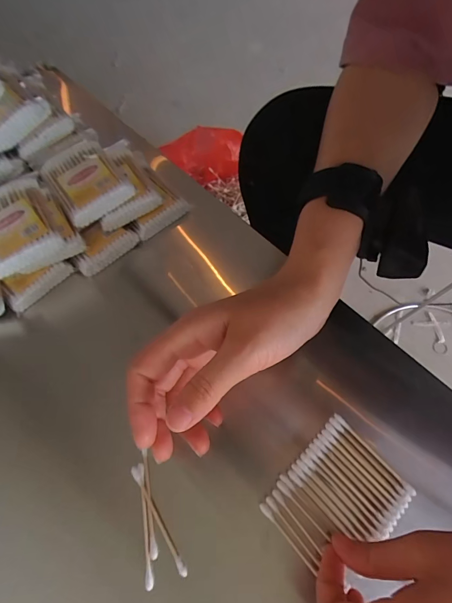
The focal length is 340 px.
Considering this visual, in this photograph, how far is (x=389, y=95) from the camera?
245 mm

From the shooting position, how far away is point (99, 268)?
29.7cm

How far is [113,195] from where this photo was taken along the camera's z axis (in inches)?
11.04

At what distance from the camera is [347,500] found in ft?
0.768

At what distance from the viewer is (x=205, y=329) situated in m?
0.189

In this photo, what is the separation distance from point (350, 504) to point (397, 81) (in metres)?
0.302

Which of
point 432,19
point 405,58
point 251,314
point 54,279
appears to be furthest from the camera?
point 54,279

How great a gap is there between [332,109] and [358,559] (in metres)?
0.307

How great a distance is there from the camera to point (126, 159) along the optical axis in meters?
0.319

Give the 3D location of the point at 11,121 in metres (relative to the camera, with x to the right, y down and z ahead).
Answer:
(-0.175, -0.147, 0.276)

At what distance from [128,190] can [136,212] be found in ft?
0.071

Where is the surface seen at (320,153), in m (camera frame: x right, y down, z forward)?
(0.072, -0.111, 0.254)

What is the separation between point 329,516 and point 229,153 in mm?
642

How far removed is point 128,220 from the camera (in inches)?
11.87

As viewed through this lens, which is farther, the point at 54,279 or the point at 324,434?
the point at 54,279

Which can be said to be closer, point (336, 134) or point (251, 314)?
point (251, 314)

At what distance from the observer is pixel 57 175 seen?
0.977 feet

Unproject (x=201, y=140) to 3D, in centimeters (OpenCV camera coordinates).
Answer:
(-4.7, -30.5, 63.8)

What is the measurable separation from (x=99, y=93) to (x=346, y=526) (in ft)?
5.143

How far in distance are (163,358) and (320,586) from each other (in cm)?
16.3

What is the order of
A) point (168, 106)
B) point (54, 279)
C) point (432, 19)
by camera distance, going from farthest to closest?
point (168, 106)
point (54, 279)
point (432, 19)

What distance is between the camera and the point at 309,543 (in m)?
0.223

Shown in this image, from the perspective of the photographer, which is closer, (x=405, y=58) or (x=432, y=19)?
(x=432, y=19)
